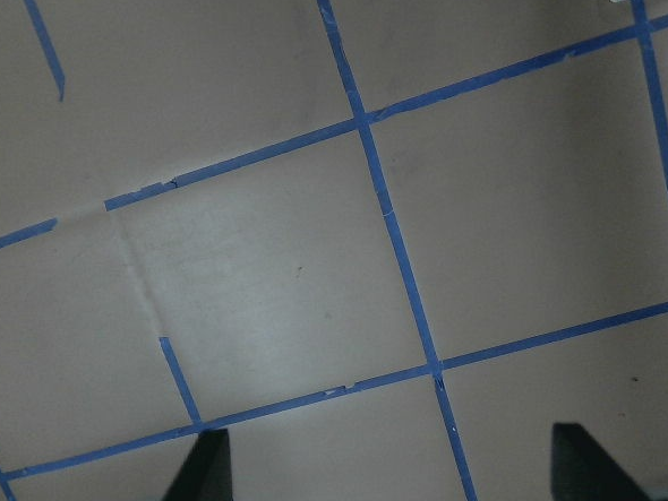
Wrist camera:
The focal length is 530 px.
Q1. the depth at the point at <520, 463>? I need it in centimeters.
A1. The point at <520, 463> sits about 51.7cm away.

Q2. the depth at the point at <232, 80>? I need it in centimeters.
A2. The point at <232, 80> sits about 45.7cm away.

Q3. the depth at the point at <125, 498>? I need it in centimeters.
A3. The point at <125, 498> sits about 57.4cm away.

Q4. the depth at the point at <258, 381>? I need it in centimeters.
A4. The point at <258, 381> sits about 52.4cm away.

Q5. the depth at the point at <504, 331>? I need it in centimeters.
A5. The point at <504, 331> sits about 48.7cm away.

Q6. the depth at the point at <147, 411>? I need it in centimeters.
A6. The point at <147, 411> sits about 54.5cm away.

